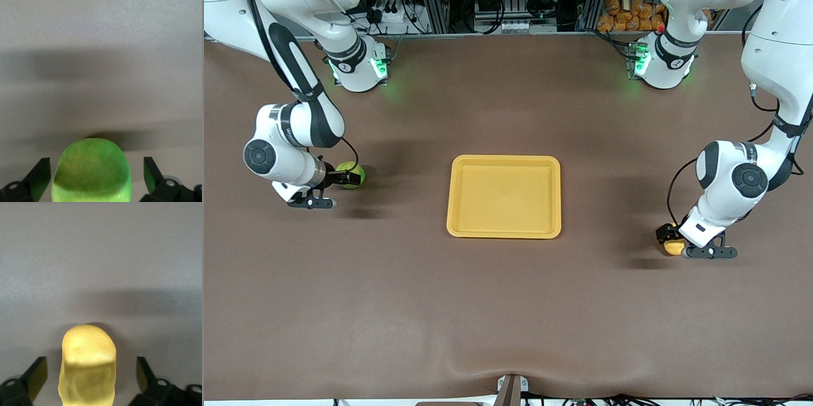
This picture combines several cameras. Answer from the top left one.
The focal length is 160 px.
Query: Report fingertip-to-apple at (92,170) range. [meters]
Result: ~0.031 m
